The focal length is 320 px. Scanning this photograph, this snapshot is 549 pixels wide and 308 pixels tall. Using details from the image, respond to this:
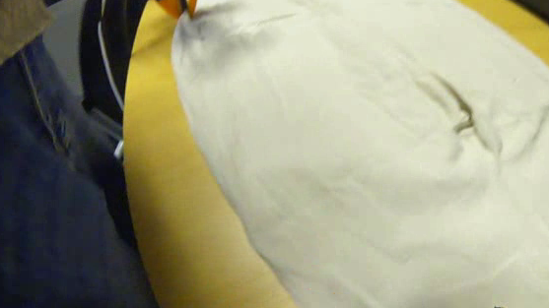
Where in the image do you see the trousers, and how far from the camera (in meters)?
(414,176), 0.257 meters

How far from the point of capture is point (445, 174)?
251mm

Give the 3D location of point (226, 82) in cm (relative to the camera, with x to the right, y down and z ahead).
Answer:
(-6.8, -10.2, 39.7)

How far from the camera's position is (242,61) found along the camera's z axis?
1.367 ft

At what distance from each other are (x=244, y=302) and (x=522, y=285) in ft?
0.742

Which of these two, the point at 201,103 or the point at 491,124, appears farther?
the point at 201,103

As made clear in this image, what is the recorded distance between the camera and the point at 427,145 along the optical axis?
0.275 meters

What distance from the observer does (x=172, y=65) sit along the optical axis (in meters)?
0.460

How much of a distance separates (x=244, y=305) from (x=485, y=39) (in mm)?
490

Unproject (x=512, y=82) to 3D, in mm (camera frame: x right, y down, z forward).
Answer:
(287, -116, 308)

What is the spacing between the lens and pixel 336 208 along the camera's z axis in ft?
0.840

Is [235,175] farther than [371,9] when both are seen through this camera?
No

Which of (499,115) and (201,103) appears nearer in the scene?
(499,115)

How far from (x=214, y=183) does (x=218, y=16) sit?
386mm

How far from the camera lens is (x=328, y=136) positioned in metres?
0.305

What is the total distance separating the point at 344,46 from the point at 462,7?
261 millimetres

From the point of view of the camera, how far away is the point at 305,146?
0.997 feet

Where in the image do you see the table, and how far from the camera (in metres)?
(178, 235), 0.278 metres

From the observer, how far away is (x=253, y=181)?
29.1 centimetres
